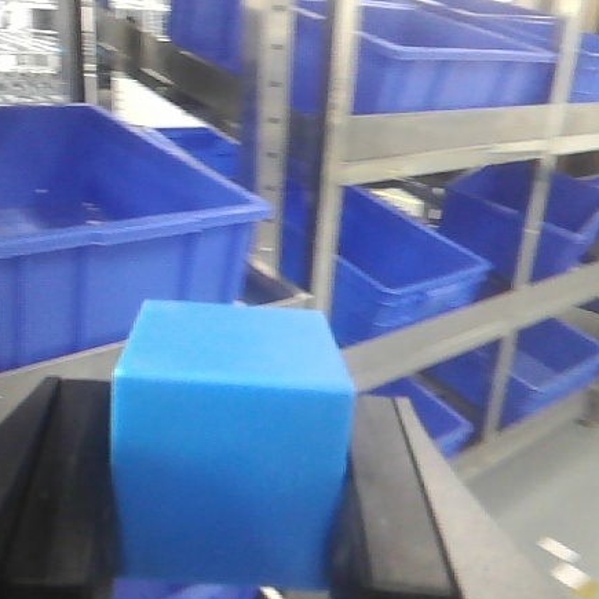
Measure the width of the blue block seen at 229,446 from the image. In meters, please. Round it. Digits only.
0.03
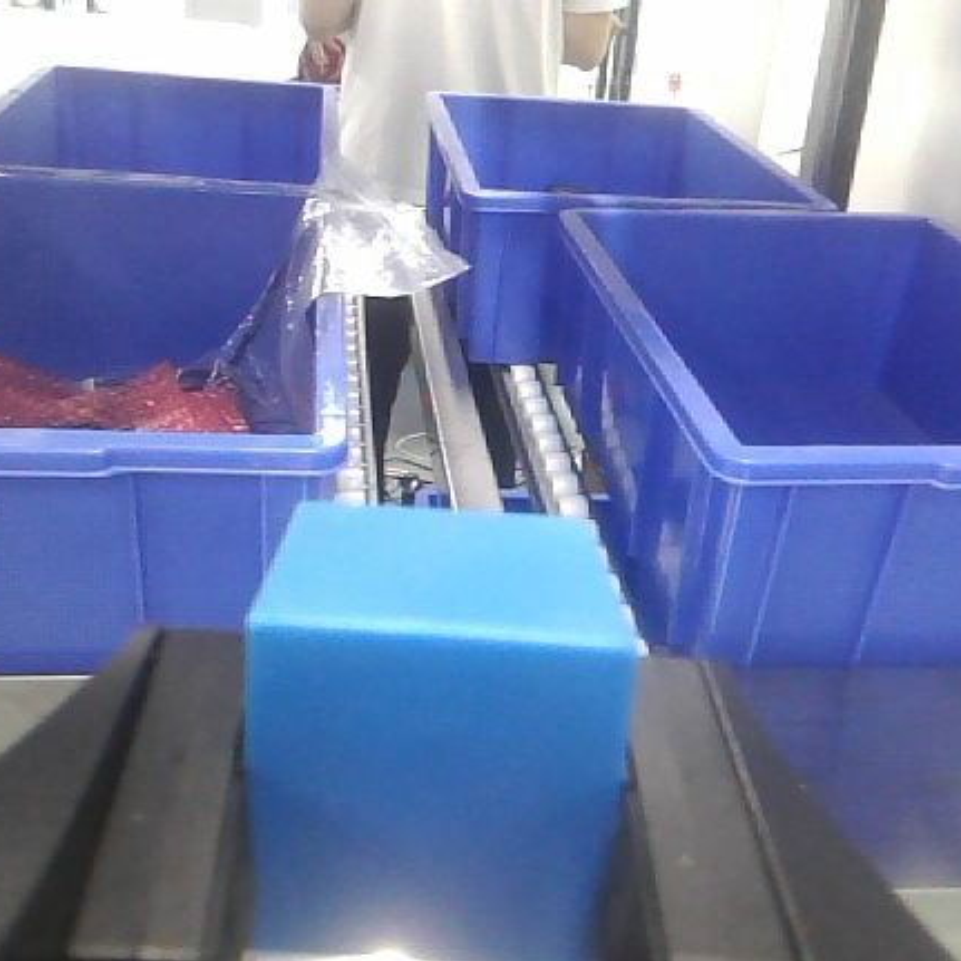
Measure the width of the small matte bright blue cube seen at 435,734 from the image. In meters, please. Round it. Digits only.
0.03
